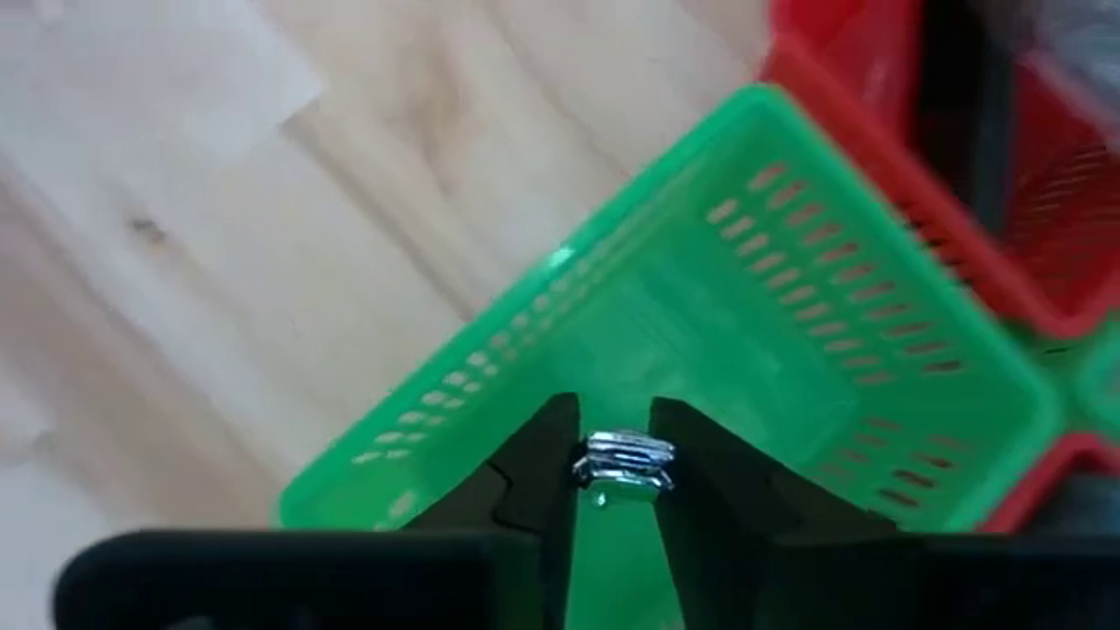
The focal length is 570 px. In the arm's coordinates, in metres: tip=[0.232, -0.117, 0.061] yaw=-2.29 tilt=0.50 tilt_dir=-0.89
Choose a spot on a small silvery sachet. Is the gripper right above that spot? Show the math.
Small silvery sachet: at (623, 459)
Spot straight below the gripper: (614, 413)
Gap right in the picture ~ -0.003 m
Gap up in the picture ~ -0.005 m
Picture right, in the arm's axes = (cos(yaw), sin(yaw)) = (cos(-2.29), sin(-2.29)) = (-0.659, -0.752)
Picture up, in the arm's axes = (-sin(yaw), cos(yaw)) = (0.752, -0.659)
Move = gap right * picture right + gap up * picture up = -0.003 * (-0.659, -0.752) + (-0.005) * (0.752, -0.659) = (-0.002, 0.006) m
Goal = tip + move = (0.232, -0.117) + (-0.002, 0.006) = (0.230, -0.111) m
Length of the move = sqrt((-0.002)**2 + 0.006**2) = 0.006 m
Lined up (within 0.02 m)? 0.006 < 0.02, so yes
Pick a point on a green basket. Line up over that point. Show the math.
Green basket: at (753, 333)
Spot straight below the gripper: (614, 413)
Gap right in the picture ~ 0.060 m
Gap up in the picture ~ 0.024 m
Picture right, in the arm's axes = (cos(yaw), sin(yaw)) = (cos(-2.29), sin(-2.29)) = (-0.659, -0.752)
Picture up, in the arm's axes = (-sin(yaw), cos(yaw)) = (0.752, -0.659)
Move = gap right * picture right + gap up * picture up = 0.060 * (-0.659, -0.752) + 0.024 * (0.752, -0.659) = (-0.021, -0.061) m
Goal = tip + move = (0.232, -0.117) + (-0.021, -0.061) = (0.211, -0.178) m
Length of the move = sqrt((-0.021)**2 + (-0.061)**2) = 0.065 m
Lined up before moving (within 0.02 m)? 0.065 >= 0.02, so no
